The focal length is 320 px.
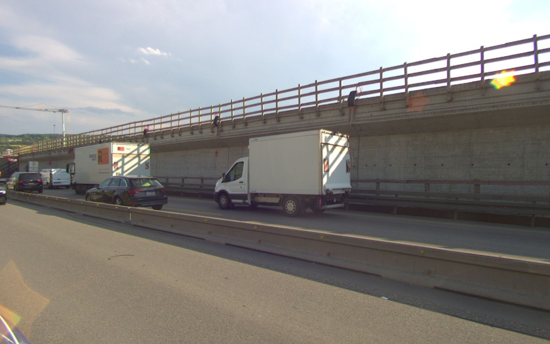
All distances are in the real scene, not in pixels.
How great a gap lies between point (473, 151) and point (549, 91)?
315 centimetres

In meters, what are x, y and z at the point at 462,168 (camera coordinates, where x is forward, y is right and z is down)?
(13.79, 7.90, -0.13)

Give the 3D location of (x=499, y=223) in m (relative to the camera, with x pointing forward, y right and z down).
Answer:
(10.31, 7.07, 1.57)

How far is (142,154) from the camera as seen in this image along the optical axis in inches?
797

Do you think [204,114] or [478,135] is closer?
[478,135]

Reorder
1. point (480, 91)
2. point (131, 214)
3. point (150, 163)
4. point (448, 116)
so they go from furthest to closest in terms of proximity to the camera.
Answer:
point (150, 163) > point (448, 116) > point (480, 91) > point (131, 214)

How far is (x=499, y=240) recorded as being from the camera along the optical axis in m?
7.29

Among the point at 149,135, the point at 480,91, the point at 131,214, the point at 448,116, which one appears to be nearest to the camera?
the point at 131,214

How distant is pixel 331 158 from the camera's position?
33.3 feet

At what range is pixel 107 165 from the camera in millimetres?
19236

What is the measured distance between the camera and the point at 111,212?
33.4 feet

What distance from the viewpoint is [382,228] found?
868 centimetres

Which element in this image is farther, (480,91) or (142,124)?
(142,124)

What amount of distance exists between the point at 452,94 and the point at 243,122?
11.6 meters

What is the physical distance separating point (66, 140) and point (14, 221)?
38.2 meters

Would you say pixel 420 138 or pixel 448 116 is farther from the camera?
pixel 420 138

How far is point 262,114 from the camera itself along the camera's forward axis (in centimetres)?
1930

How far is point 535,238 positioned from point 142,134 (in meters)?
27.9

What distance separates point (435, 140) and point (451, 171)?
4.76 feet

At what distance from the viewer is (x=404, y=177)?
1524 cm

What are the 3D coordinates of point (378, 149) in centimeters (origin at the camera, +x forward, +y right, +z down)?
(1601, 511, -111)

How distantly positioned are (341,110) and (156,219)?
1086 cm

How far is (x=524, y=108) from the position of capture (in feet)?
38.7
